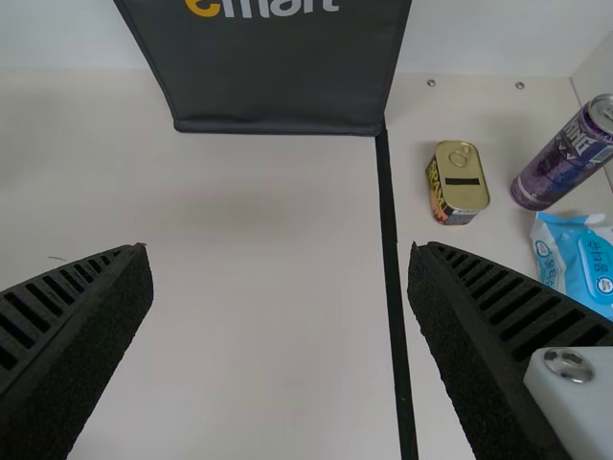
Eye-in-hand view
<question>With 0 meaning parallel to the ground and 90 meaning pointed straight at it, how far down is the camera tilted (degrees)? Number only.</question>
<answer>65</answer>
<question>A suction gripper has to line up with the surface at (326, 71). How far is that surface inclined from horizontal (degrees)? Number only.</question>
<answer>89</answer>
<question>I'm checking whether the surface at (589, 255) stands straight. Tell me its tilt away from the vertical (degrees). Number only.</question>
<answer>88</answer>
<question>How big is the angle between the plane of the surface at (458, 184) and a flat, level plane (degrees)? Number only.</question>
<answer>1</answer>
